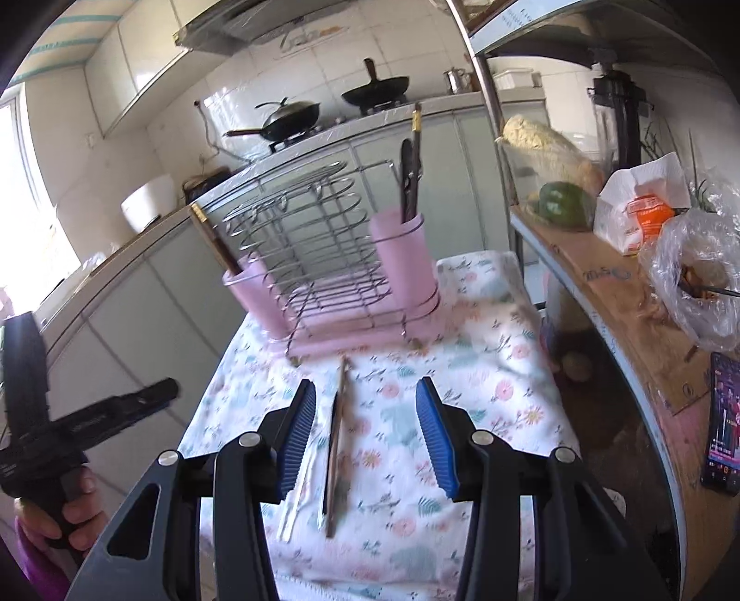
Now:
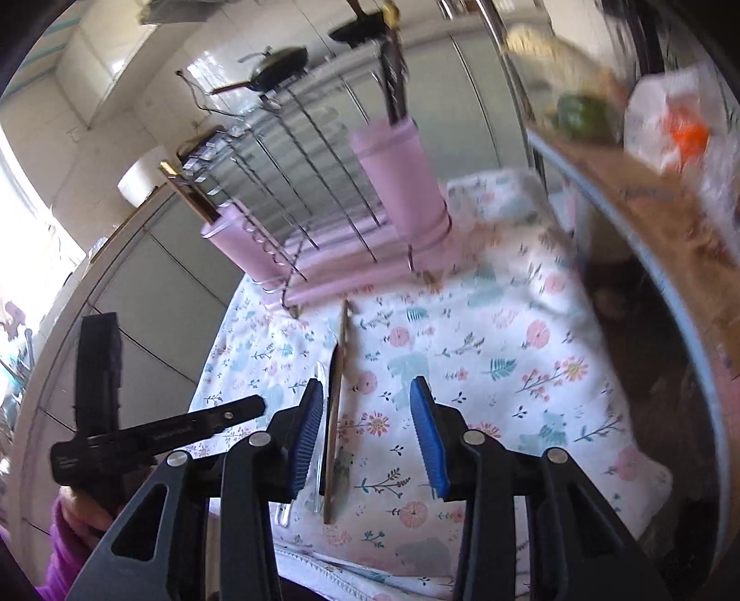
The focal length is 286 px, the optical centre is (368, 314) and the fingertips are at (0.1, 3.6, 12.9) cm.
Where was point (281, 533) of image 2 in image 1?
[281, 549]
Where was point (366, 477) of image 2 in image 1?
[362, 499]
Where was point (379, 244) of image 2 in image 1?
[379, 312]
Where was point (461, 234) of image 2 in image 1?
[445, 308]
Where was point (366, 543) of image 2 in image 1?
[363, 552]
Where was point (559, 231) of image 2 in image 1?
[529, 308]
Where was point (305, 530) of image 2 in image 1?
[307, 544]
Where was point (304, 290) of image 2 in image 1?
[306, 344]
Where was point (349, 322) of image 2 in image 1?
[347, 376]
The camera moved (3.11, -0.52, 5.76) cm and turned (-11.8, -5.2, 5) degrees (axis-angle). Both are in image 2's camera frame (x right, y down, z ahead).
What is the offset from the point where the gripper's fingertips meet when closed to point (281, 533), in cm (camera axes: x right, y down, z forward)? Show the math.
In image 1: (281, 549)
Lens distortion: too large to triangulate
Estimated depth ≈ 18.3 cm
Right of the camera ≈ -7.5 cm
Down from the camera ≈ 18.8 cm
From the fingertips = (right, down, depth) - fingertips = (-7.5, 18.8, 18.3) - (0.1, 3.6, 12.9) = (-7.6, 15.2, 5.4) cm
Between the fingers? no
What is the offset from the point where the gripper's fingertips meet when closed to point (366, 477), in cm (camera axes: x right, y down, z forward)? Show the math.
In image 1: (362, 499)
Lens distortion: too large to triangulate
Estimated depth ≈ 19.9 cm
Right of the camera ≈ -0.2 cm
Down from the camera ≈ 12.8 cm
From the fingertips = (right, down, depth) - fingertips = (-0.2, 12.8, 19.9) - (0.1, 3.6, 12.9) = (-0.3, 9.2, 7.0) cm
Between the fingers? no
